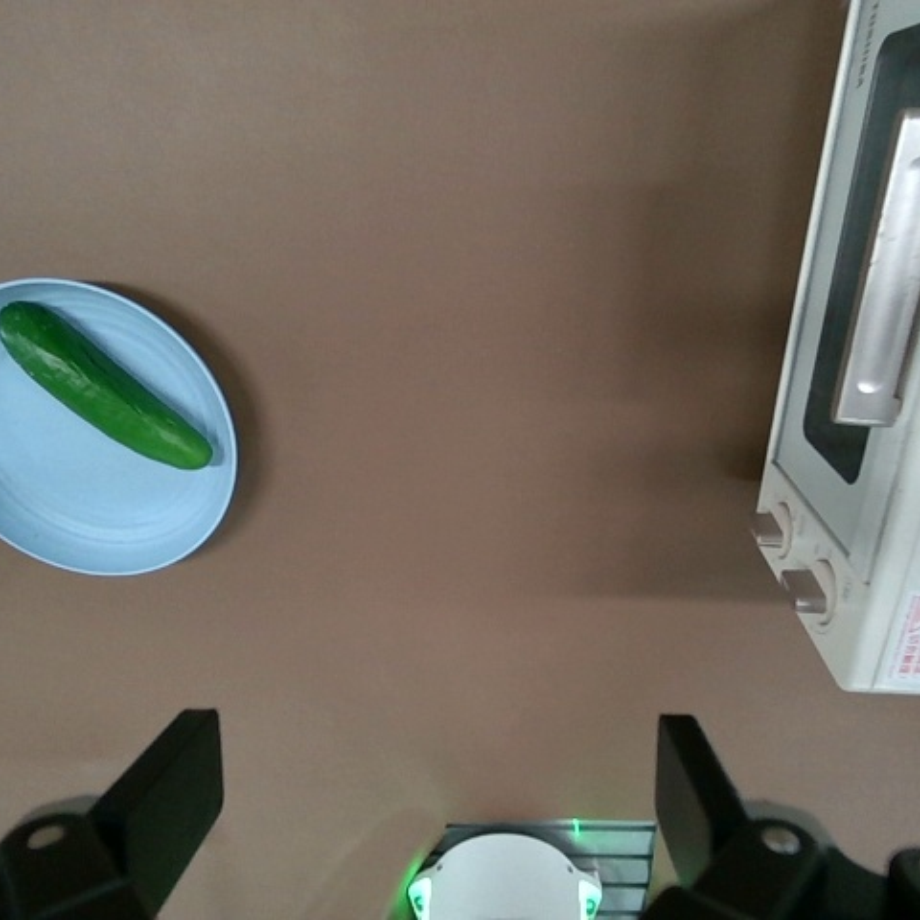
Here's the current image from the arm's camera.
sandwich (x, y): Not found.
the green cucumber at pixel 104,384 horizontal offset from tool tip (centimeters; use signs: + is right): -25.8
